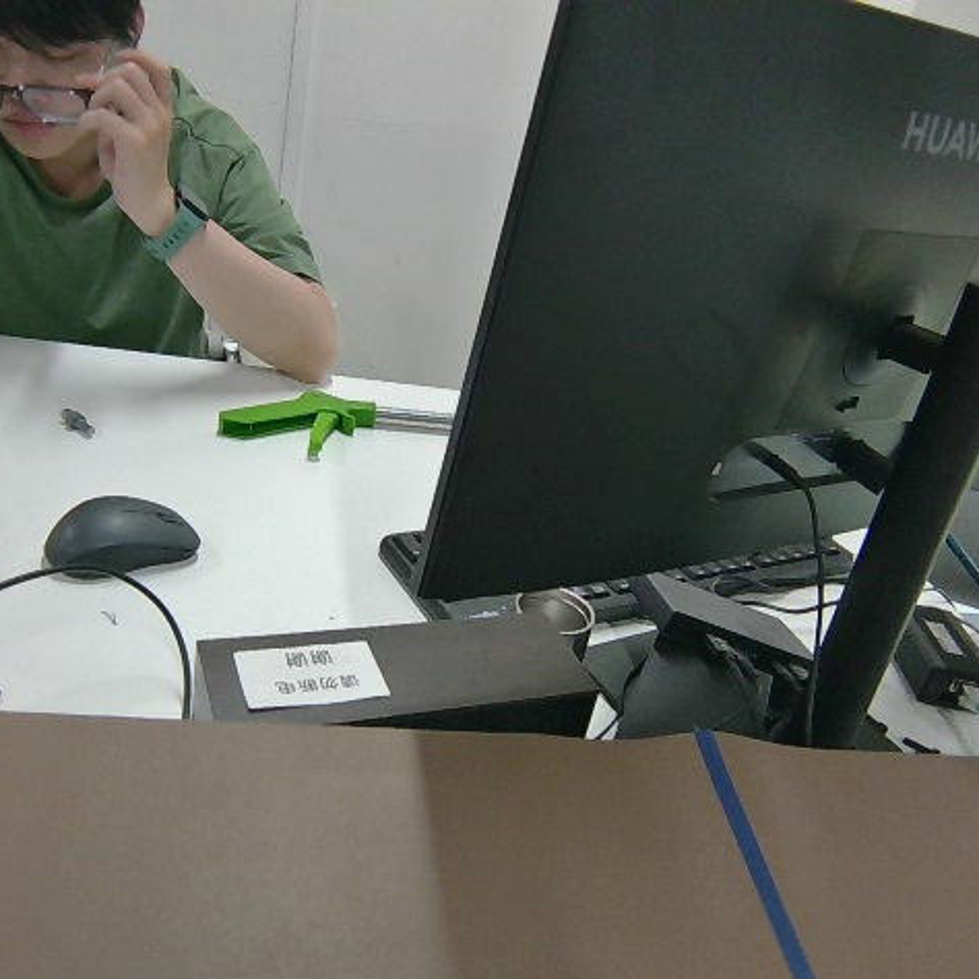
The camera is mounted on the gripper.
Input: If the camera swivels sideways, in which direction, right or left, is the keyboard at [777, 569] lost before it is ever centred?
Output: left
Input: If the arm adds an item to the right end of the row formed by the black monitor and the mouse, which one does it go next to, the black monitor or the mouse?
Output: the black monitor
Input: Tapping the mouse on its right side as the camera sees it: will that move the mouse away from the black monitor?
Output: yes
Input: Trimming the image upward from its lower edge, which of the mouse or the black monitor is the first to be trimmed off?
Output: the mouse
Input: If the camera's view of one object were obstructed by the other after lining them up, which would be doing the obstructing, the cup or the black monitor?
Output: the black monitor
